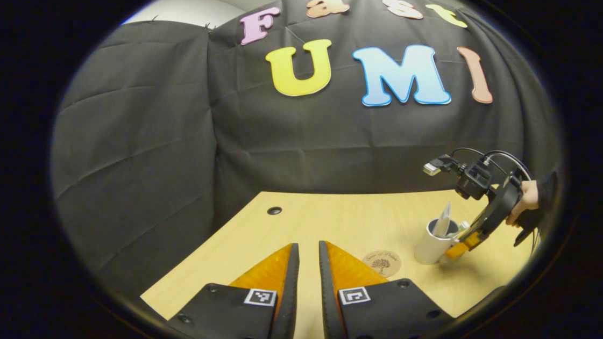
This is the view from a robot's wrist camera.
<question>Locate a round brown coaster and estimate the distance from the camera (centimeters). Answer "skip" if you can't see it.</question>
<answer>381,262, 33.4 cm</answer>
<question>Find the real distance, not the image one, between the surface at 332,268 and the surface at 335,42. (in centimeters) Leave out the unit.</question>
<answer>90.4</answer>
<question>Locate the light wooden desk with one point. Answer "skip" if you can't see it.</question>
<answer>337,222</answer>
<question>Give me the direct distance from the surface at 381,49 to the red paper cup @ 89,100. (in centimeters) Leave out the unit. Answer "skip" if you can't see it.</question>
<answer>skip</answer>
